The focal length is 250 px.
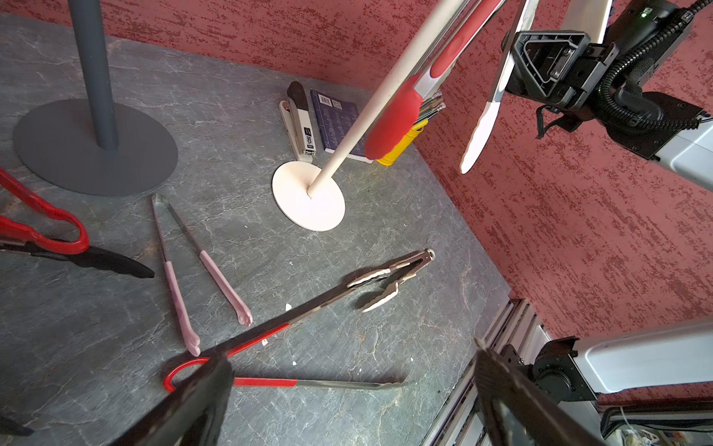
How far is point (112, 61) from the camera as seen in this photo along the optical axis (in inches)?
14.42

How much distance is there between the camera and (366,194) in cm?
54.7

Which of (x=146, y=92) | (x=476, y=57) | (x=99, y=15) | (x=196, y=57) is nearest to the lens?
(x=99, y=15)

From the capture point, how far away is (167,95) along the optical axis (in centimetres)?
38.9

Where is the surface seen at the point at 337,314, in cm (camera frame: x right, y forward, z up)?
(-2.5, 36.7, -12.9)

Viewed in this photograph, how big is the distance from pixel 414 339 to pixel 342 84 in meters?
0.655

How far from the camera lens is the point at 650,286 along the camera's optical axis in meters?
0.541

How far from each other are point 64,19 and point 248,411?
56.0 cm

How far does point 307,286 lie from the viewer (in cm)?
36.3

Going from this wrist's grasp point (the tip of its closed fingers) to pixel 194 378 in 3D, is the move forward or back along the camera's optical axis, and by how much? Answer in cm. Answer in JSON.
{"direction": "back", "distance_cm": 1.7}

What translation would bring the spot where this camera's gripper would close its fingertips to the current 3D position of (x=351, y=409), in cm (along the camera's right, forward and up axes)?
(-0.3, 21.9, -17.1)

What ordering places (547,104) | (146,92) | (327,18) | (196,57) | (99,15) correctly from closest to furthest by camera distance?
(99,15) < (547,104) < (146,92) < (196,57) < (327,18)

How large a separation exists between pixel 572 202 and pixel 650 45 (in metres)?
0.387

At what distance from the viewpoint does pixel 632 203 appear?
0.536 m

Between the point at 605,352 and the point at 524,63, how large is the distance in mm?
366

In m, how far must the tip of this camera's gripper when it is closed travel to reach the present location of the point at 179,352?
0.245

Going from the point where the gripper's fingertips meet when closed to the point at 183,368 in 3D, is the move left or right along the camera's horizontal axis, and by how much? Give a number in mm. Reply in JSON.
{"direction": "left", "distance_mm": 168}

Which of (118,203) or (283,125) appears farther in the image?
(283,125)

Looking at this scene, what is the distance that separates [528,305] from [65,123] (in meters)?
0.980

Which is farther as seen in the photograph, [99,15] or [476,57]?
[476,57]

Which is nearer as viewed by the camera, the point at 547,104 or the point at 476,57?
the point at 547,104

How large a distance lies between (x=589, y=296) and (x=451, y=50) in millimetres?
702

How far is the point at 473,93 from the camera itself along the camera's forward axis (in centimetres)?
71.1

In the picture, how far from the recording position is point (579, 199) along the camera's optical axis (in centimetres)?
59.5

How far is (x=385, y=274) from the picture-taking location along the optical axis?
45.3 centimetres

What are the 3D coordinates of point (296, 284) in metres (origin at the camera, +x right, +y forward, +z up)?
(-0.081, 0.355, -0.085)

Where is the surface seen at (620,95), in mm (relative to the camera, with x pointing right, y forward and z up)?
(321, 301, 142)
